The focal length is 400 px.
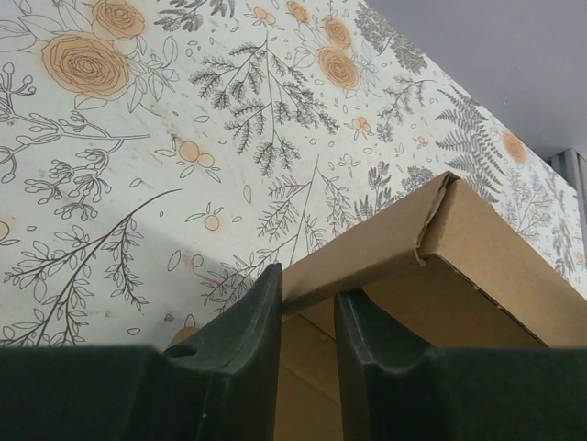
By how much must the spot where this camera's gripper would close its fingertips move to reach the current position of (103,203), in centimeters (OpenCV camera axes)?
(-9.4, -2.8, 3.8)

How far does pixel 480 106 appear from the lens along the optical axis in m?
0.419

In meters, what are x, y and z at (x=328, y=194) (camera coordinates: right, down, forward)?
(0.024, -0.017, 0.259)

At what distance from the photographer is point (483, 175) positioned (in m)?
0.370

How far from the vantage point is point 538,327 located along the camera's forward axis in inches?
3.81

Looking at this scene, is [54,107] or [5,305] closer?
[5,305]

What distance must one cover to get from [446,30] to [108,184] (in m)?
0.403

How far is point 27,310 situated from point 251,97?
17.0 cm

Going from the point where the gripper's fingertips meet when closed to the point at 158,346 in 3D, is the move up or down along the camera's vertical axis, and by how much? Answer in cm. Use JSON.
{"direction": "down", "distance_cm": 3.5}

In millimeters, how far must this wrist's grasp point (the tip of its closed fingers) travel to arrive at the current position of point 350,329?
61

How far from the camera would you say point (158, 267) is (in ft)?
0.619

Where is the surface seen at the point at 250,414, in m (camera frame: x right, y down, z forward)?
(-0.008, 0.035, 0.071)

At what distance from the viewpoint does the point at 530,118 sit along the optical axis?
0.490 m

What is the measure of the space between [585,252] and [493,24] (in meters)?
0.275

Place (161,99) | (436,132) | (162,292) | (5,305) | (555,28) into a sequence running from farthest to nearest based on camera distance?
(555,28) → (436,132) → (161,99) → (162,292) → (5,305)

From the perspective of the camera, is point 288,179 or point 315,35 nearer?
point 288,179

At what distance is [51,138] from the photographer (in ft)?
0.613

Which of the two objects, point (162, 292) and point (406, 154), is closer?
point (162, 292)

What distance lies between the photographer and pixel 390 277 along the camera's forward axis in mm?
107

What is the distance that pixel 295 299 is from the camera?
13.3 centimetres

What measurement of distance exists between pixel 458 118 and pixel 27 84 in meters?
0.349

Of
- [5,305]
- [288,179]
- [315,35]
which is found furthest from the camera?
[315,35]

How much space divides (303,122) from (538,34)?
324mm

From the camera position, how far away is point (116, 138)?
202 mm

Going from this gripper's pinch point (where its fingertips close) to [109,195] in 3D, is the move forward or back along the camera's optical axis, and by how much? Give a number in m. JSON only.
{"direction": "forward", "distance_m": 0.041}

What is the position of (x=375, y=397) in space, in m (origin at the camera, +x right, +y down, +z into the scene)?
(0.011, 0.024, 0.053)

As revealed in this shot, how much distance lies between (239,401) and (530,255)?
91mm
